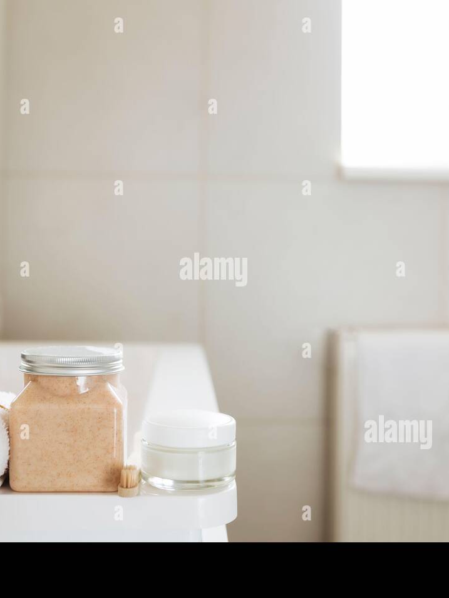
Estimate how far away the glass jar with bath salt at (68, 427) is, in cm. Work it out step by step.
Endpoints: (67, 345), (67, 493)
Actual span ≈ 10.3 cm
Span in the image = 493 − 345 = 148 px
Focal length ≈ 630 px
Distance = focal length × actual span / span in the image = 630 × 10.3 / 148 = 43.8 cm
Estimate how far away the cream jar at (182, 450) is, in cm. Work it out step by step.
Endpoints: (140, 450), (236, 450)
Actual span ≈ 7.0 cm
Span in the image = 236 − 140 = 96 px
Distance = focal length × actual span / span in the image = 630 × 7.0 / 96 = 45.9 cm
